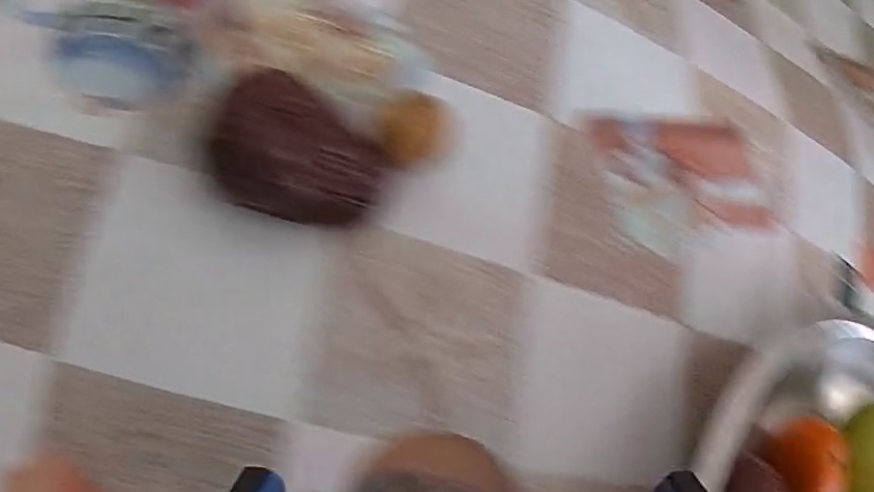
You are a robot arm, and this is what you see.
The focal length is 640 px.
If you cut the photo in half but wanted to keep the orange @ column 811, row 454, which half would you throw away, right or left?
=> left
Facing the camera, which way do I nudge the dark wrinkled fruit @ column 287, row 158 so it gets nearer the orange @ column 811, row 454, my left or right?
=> left
